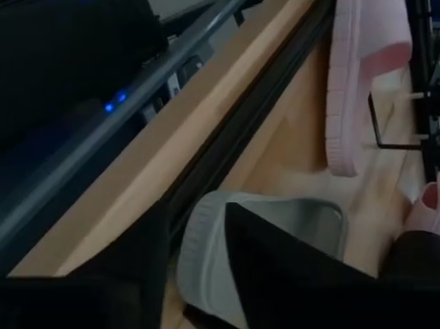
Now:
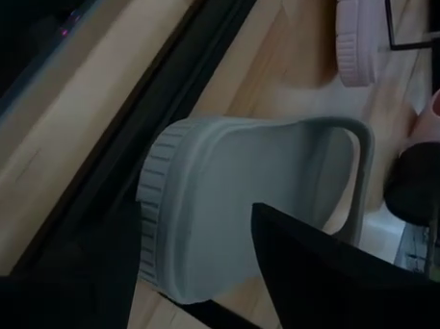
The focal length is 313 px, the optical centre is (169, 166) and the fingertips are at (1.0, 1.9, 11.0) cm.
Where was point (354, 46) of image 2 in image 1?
[339, 148]
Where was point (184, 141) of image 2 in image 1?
[213, 211]
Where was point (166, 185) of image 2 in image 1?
[200, 239]
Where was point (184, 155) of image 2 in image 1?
[212, 220]
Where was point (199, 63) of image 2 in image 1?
[229, 158]
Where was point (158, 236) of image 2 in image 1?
[196, 261]
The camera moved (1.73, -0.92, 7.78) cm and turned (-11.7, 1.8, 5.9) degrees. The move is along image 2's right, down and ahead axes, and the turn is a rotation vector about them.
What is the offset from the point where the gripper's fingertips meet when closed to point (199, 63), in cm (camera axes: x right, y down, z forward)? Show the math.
Match in image 1: (229, 158)
Lens distortion: small
With the camera's turn undone = (229, 158) rotated by (11.7, -1.8, -5.9) degrees = (216, 87)
Shift in y = 87 - 63 = 24 px
Pixels from centre = 87 - 166 = -79 px
Depth = (focal length · move down - pixels from centre · move ahead) / shift = (313 · (-0.92) - (-79) · 7.78) / 24 = (-287.96 - (-614.62)) / 24 = 326.66 / 24 = 13.6 cm
Right of the camera = (x - centre x) · depth / focal length = (199 - 169) · 13.6 / 313 = 1.3 cm
Down from the camera = (y - centre y) · depth / focal length = (63 - 166) · 13.6 / 313 = -4.5 cm
Offset = (right, down, depth) - fingertips = (1.3, -4.5, 13.6) - (1.0, 1.9, 11.0) = (0.3, -6.4, 2.6) cm
If I closed now, would that point be between the fingertips? no
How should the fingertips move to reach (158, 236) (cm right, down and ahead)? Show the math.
Match in image 1: (196, 261)
Lens distortion: small
With the camera's turn undone = (196, 261) rotated by (11.7, -1.8, -5.9) degrees = (191, 192)
Shift in y = 192 - 236 = -44 px
Pixels from centre = 192 - 166 = 26 px
Depth = (focal length · move down - pixels from centre · move ahead) / shift = (313 · (-0.92) - 26 · 7.78) / (-44) = (-287.96 - 202.28) / (-44) = -490.24 / (-44) = 11.1 cm
Right of the camera = (x - centre x) · depth / focal length = (158 - 169) · 11.1 / 313 = -0.4 cm
Down from the camera = (y - centre y) · depth / focal length = (236 - 166) · 11.1 / 313 = 2.5 cm
Offset = (right, down, depth) - fingertips = (-0.4, 2.5, 11.1) - (1.0, 1.9, 11.0) = (-1.4, 0.6, 0.1) cm
If I closed now, would that point be between the fingertips? yes
